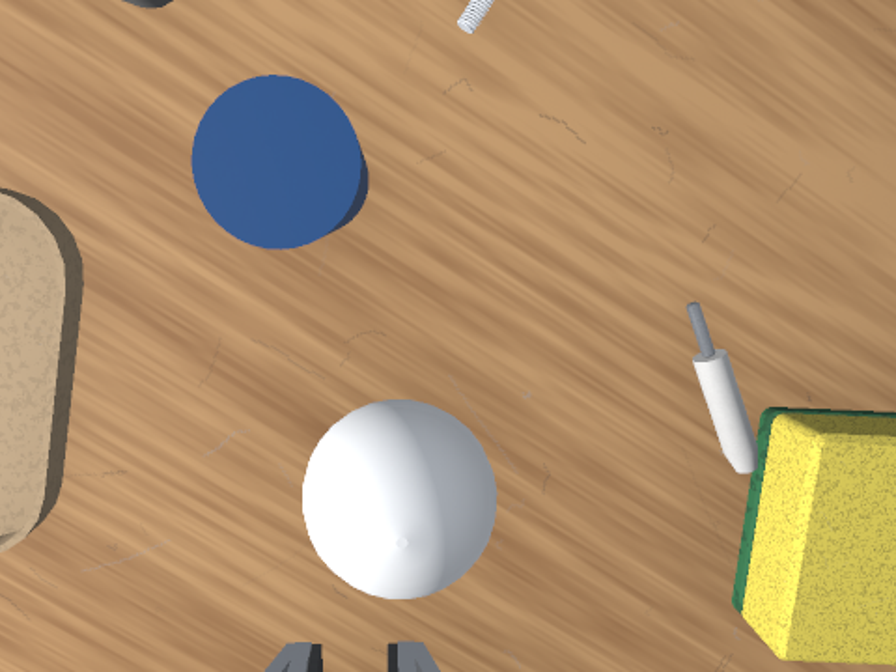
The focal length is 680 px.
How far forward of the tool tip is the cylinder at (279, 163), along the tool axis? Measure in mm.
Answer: about 11 mm
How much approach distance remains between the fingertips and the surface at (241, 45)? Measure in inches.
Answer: about 4 in
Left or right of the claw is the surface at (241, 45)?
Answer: left
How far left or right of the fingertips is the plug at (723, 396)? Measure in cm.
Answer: right by 11 cm
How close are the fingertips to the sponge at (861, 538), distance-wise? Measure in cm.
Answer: about 16 cm
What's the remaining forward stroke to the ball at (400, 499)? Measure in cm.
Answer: about 4 cm
